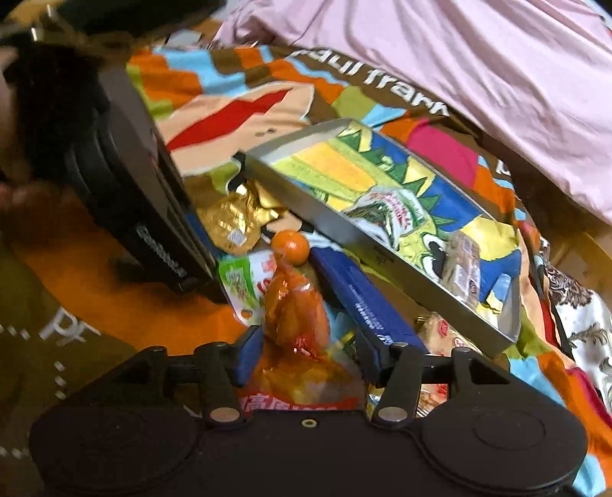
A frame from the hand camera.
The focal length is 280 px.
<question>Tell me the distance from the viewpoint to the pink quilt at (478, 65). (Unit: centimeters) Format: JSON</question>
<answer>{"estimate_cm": 45.2}</answer>
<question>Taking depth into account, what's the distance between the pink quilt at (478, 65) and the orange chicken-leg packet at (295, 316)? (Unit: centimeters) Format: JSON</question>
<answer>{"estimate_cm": 70.3}</answer>
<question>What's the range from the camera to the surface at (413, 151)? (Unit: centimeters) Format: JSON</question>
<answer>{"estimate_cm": 43.8}</answer>
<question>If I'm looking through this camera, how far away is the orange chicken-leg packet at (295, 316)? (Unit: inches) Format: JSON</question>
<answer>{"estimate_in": 5.0}</answer>
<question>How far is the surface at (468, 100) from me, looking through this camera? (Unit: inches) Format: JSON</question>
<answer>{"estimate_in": 19.0}</answer>
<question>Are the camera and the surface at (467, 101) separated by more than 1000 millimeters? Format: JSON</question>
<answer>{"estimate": false}</answer>
